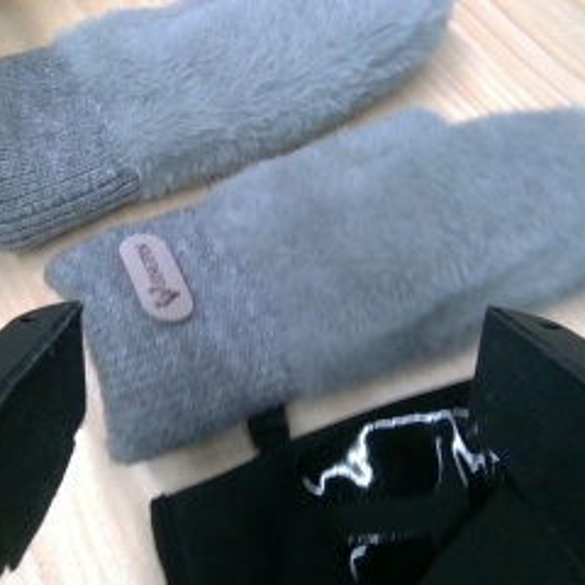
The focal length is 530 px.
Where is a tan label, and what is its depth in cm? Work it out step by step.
Position in the image: (157, 276)
Edges: (134, 289), (177, 267)
Size in pixels = sqrt((177 - 134)^2 + (289 - 267)^2) = 48 px
True size ≈ 1.6 cm
Depth = focal length * true size / size in pixels = 530 * 1.6 / 48 = 17.7 cm
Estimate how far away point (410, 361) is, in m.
0.18
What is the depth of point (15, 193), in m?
0.19
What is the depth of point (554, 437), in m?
0.07
